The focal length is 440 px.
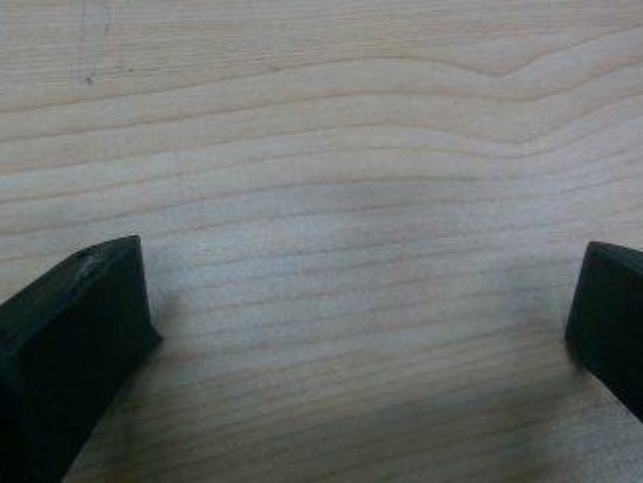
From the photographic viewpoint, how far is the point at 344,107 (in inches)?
4.86

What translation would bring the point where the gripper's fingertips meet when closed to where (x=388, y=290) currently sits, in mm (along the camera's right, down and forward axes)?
(7, 4, -12)

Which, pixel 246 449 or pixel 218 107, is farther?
pixel 218 107

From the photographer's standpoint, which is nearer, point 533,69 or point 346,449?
point 346,449

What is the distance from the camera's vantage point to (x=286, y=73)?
0.129 meters

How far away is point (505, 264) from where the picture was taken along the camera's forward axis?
4.11 inches

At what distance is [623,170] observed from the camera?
11.6 centimetres

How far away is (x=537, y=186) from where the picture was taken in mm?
113

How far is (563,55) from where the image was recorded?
13.3 cm

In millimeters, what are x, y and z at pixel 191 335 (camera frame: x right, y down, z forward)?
(-29, 21, 97)

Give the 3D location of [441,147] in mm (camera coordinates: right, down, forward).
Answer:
(32, -25, 118)

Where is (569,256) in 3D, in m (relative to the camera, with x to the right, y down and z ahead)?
(0.060, 0.004, 0.105)

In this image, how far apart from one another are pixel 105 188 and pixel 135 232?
0.016 m

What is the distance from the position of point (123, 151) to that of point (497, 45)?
11.5 cm

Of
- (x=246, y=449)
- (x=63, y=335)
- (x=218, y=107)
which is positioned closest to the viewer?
(x=63, y=335)

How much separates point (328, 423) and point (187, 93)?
3.78 inches

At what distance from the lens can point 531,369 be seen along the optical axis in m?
0.094

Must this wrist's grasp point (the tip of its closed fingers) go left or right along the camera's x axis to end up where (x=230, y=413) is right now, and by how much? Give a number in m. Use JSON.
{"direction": "left", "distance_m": 0.027}

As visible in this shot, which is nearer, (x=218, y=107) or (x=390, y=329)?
(x=390, y=329)

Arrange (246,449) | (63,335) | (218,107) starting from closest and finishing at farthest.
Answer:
(63,335) → (246,449) → (218,107)

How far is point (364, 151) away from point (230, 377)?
0.066m

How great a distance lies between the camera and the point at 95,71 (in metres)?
0.128

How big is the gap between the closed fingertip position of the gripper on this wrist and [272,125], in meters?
0.046

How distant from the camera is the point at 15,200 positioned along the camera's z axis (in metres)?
0.110

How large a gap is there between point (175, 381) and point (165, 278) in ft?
0.078

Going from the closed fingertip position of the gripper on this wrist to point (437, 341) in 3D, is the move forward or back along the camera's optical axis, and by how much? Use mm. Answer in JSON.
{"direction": "back", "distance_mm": 17}
